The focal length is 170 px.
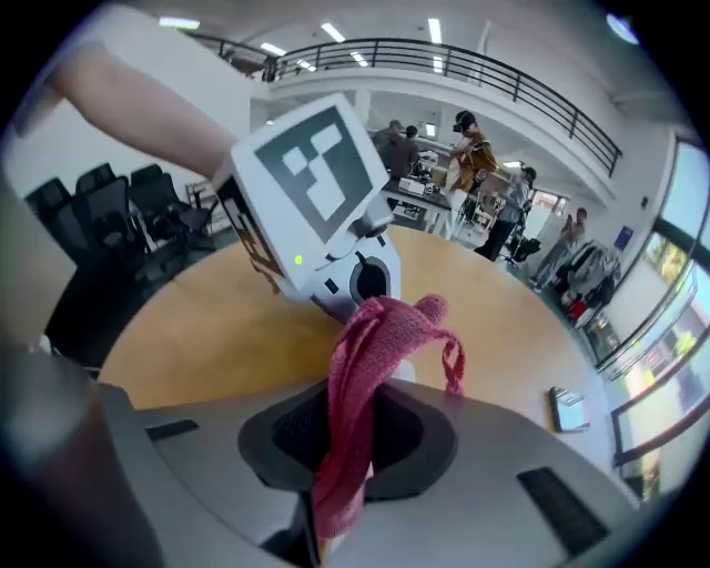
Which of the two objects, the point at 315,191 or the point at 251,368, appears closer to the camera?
the point at 315,191

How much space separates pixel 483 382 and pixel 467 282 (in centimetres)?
23.6

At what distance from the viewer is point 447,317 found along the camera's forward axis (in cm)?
24.0

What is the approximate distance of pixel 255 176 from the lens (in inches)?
2.02

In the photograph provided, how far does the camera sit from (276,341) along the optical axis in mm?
173

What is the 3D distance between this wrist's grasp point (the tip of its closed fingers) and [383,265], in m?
0.098

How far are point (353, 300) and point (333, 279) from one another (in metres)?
0.028

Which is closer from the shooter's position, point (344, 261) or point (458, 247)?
point (344, 261)

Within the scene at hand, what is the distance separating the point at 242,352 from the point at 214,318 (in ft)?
0.218

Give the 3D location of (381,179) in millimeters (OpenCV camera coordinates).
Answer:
(19, -71, 94)

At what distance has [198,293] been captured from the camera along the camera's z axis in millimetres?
198

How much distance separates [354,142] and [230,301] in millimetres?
229

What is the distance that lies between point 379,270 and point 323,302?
6.3cm

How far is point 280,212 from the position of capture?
0.063 m

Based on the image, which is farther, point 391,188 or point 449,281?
point 391,188

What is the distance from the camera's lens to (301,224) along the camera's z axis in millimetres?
71

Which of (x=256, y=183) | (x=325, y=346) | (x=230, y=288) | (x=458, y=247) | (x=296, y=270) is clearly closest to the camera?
(x=256, y=183)

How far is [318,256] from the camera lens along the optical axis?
8.1 centimetres

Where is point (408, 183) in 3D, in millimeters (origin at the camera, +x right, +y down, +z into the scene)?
(502, -939, 1273)

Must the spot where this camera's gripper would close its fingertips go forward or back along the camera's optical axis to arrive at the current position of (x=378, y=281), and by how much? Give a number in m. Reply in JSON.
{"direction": "forward", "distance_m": 0.057}

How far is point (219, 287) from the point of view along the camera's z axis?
21.2cm

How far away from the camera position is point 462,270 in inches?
14.64

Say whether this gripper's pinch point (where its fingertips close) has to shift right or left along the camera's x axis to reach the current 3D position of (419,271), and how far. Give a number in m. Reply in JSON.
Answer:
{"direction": "right", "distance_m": 0.147}

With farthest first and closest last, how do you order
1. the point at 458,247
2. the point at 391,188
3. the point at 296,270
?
the point at 391,188 → the point at 458,247 → the point at 296,270

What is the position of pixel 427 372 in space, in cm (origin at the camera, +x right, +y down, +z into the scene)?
(8.7, 9.2, 17.1)

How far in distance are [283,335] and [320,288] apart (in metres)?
0.095

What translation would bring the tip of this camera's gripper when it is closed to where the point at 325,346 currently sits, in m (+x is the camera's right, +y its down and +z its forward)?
(-0.021, 0.008, 0.072)
